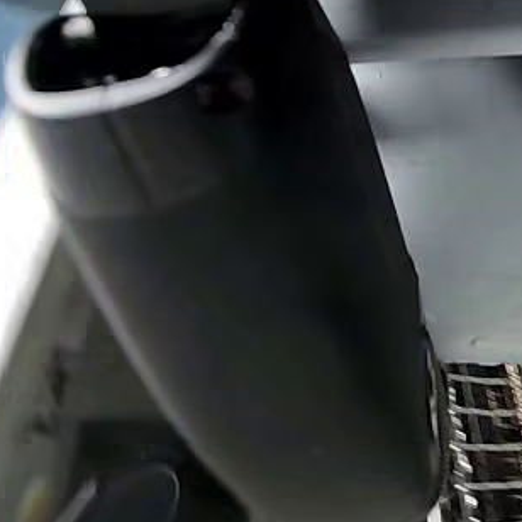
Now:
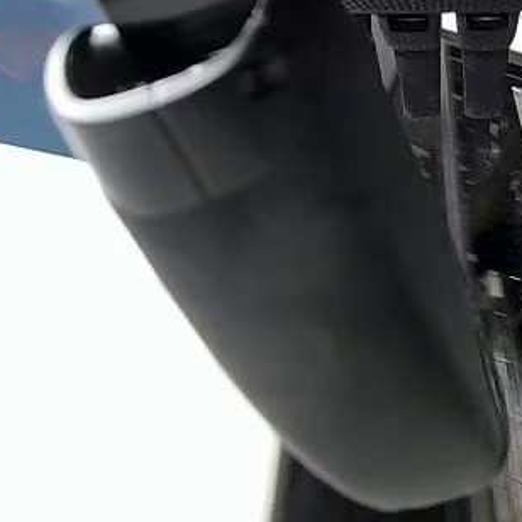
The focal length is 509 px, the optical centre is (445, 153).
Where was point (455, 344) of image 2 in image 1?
on the gripper
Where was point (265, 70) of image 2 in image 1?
on the gripper
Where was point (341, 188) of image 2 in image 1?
on the gripper
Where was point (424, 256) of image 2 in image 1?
on the gripper
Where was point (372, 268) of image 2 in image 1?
on the gripper
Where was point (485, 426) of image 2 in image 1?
on the gripper
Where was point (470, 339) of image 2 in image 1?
on the gripper
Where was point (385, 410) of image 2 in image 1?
on the gripper
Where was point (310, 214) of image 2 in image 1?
on the gripper
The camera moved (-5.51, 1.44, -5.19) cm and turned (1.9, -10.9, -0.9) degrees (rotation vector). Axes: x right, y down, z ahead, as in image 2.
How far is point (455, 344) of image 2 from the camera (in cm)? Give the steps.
Match in image 1: it moves with the camera, so can't triangulate
Depth ~ 7.4 cm
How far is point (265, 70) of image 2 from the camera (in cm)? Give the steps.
Match in image 1: it moves with the camera, so can't triangulate
Depth ~ 5.2 cm
